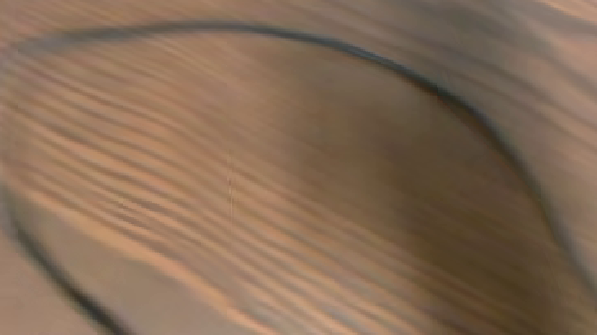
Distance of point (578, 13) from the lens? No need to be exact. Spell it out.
thirty-five centimetres
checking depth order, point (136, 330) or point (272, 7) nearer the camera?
point (136, 330)
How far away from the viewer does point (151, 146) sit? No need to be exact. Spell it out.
thirty-three centimetres
